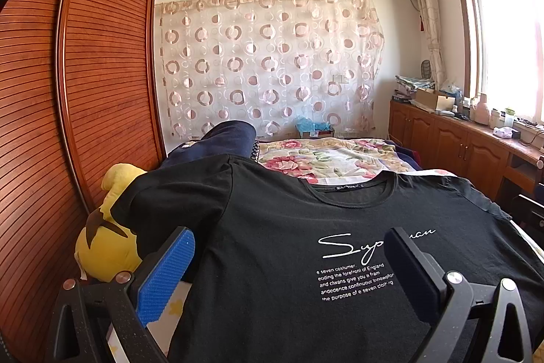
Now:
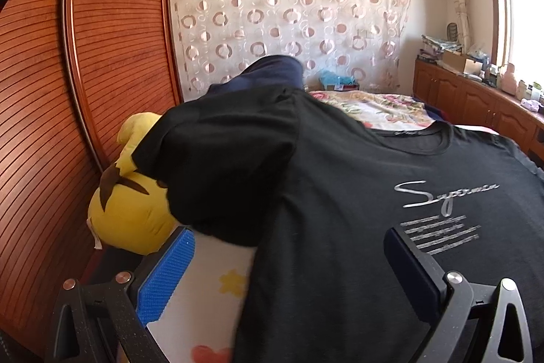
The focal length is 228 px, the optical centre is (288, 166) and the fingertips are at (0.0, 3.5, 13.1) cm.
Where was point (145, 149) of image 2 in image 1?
[120, 206]
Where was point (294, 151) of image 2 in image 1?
[222, 216]
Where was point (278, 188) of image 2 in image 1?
[208, 243]
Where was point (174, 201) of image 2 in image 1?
[141, 249]
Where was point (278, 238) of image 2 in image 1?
[204, 278]
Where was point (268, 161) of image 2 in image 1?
[203, 222]
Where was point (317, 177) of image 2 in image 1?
[239, 235]
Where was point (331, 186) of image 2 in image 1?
[253, 242]
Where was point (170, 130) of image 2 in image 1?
[137, 194]
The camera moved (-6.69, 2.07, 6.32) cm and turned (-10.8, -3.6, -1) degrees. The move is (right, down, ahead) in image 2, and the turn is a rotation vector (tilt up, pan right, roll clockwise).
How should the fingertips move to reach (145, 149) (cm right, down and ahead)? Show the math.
Same point in image 1: (120, 206)
Lens distortion: too large to triangulate
Depth ~ 21.4 cm
Right of the camera ~ -15.6 cm
Down from the camera ~ -1.9 cm
Offset = (right, down, depth) - fingertips = (-15.6, -1.9, 21.4) - (0.0, 3.5, 13.1) = (-15.6, -5.4, 8.3) cm
Between the fingers? no
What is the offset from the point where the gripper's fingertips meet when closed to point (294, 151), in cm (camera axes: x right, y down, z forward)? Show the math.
Same point in image 1: (222, 216)
Lens distortion: small
Without the rotation = (222, 216) rotated by (10.8, 3.6, 1) degrees = (238, 171)
Shift in x = 238 - 294 = -56 px
Pixels from centre = 238 - 288 = -50 px
Depth = (focal length * move right - pixels from centre * move ahead) / shift = (228 * (-6.69) - (-50) * 6.32) / (-56) = (-1525.32 - (-316)) / (-56) = -1209.32 / (-56) = 21.6 cm
Right of the camera = (x - centre x) * depth / focal length = (294 - 288) * 21.6 / 228 = 0.6 cm
Down from the camera = (y - centre y) * depth / focal length = (151 - 166) * 21.6 / 228 = -1.4 cm
Offset = (right, down, depth) - fingertips = (0.6, -1.4, 21.6) - (0.0, 3.5, 13.1) = (0.6, -4.9, 8.5) cm
Between the fingers? no
